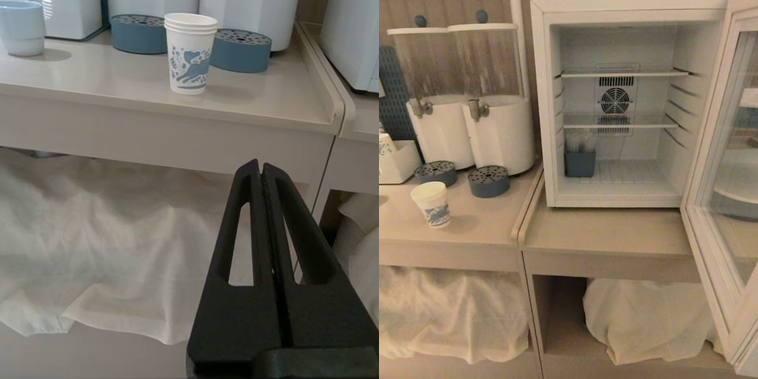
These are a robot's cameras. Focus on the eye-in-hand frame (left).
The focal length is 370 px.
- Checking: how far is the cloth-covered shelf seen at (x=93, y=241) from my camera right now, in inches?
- Its depth is about 32.1 inches.
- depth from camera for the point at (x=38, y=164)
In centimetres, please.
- About 90.1 centimetres from the camera.
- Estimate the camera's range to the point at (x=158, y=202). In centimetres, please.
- Roughly 78.4 centimetres.
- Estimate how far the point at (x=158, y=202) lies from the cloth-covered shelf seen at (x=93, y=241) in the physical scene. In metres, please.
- About 0.164 metres apart.
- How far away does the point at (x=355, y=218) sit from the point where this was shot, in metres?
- The camera is 0.769 metres from the point at (x=355, y=218).
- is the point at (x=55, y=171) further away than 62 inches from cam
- no
